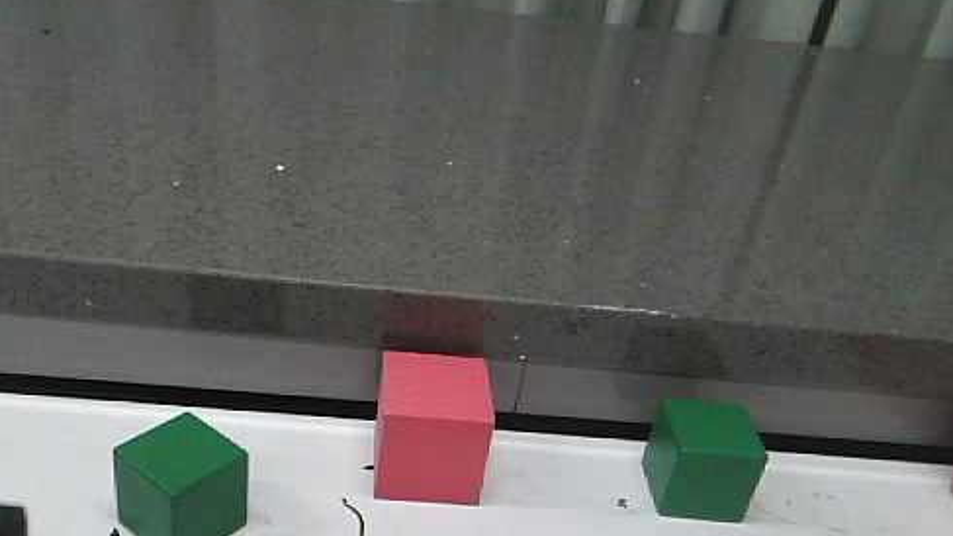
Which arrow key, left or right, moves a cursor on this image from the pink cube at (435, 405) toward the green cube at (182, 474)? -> left
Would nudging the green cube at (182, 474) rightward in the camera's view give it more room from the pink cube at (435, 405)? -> no
